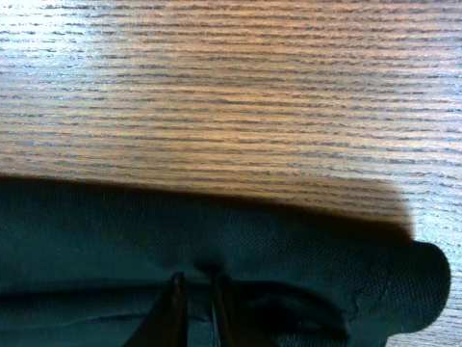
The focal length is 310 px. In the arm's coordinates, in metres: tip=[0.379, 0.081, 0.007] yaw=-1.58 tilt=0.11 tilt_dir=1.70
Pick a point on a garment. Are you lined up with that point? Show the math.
Garment: at (40, 258)
Going straight down, the gripper lands at: (207, 271)
Error right in the picture ~ -0.060 m
Error up in the picture ~ -0.003 m
Picture right, in the arm's axes = (cos(yaw), sin(yaw)) = (cos(-1.58), sin(-1.58)) = (-0.009, -1.000)
Picture up, in the arm's axes = (-sin(yaw), cos(yaw)) = (1.000, -0.009)
Move = error right * picture right + error up * picture up = -0.060 * (-0.009, -1.000) + (-0.003) * (1.000, -0.009) = (-0.002, 0.060) m
Goal = tip + move = (0.379, 0.081) + (-0.002, 0.060) = (0.377, 0.141) m
Distance to move = sqrt((-0.002)**2 + 0.060**2) = 0.060 m
Lined up (within 0.02 m)? 0.060 >= 0.02, so no
